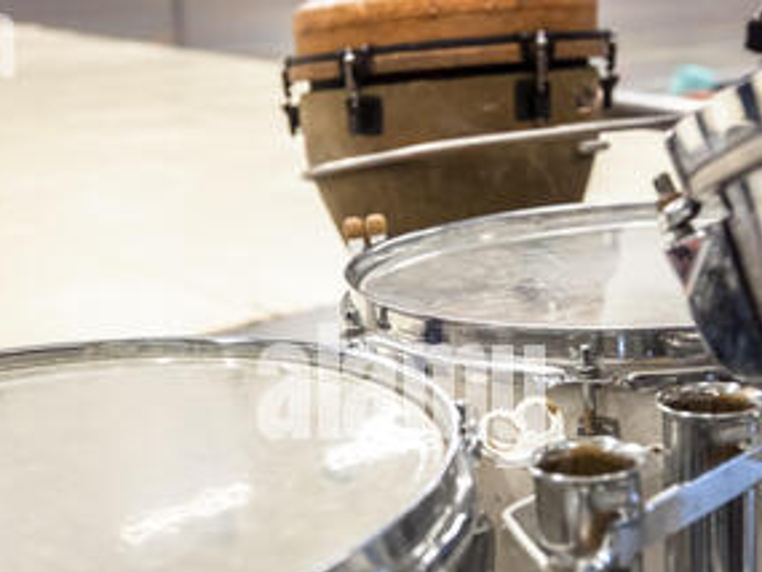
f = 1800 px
the depth at the drum hoop at [514, 332]? Use a full sentence.
Answer:
The estimated depth of the drum hoop at [514, 332] from the camera is 108 cm.
how long is the drum hoop at [514, 332] actually, not in the image
Use a full sentence.
Answer:
The object referred to as the drum hoop at [514, 332] is roughly 21 cm long.
